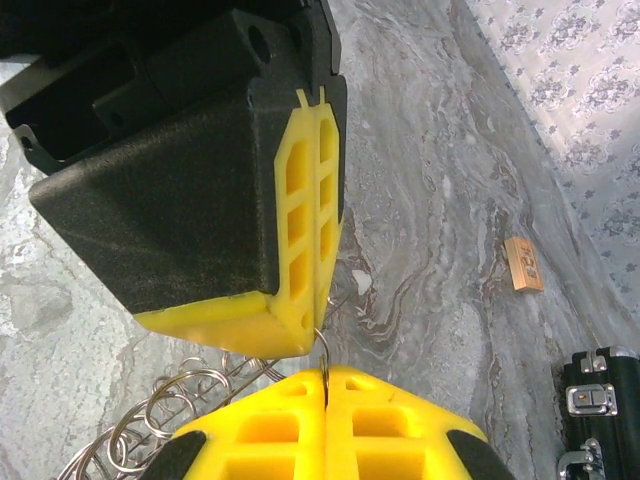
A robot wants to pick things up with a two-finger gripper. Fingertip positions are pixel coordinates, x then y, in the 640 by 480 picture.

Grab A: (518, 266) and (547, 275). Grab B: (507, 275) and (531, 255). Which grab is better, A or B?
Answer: B

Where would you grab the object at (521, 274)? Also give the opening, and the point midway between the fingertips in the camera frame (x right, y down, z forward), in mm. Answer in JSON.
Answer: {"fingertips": [[512, 233], [521, 300]], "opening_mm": 85, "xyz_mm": [215, 27, 428]}

